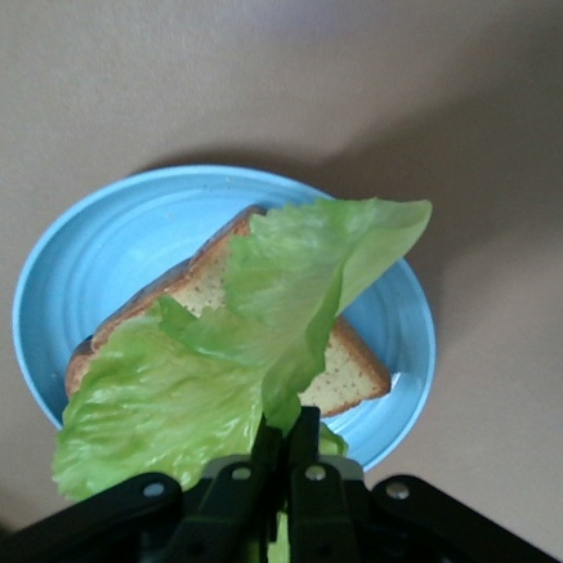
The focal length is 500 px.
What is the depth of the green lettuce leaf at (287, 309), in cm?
15.5
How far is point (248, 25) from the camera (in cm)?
19.9
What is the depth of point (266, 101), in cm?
21.3
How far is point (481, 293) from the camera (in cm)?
25.6
